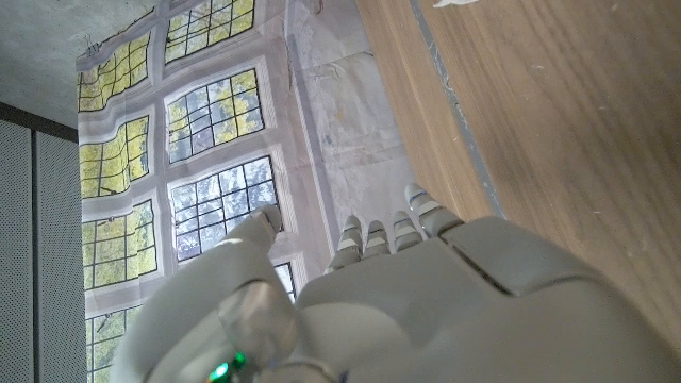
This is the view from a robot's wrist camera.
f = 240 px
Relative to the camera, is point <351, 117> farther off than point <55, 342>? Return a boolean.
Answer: false
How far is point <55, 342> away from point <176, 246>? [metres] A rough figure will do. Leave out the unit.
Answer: 0.90
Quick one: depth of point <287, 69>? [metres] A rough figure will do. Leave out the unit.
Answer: 0.58
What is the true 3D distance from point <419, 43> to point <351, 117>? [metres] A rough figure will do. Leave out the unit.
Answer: 0.25
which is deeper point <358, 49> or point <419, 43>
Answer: point <358, 49>
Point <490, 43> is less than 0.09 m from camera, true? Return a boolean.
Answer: false
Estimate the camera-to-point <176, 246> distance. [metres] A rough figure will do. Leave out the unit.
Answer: 0.56
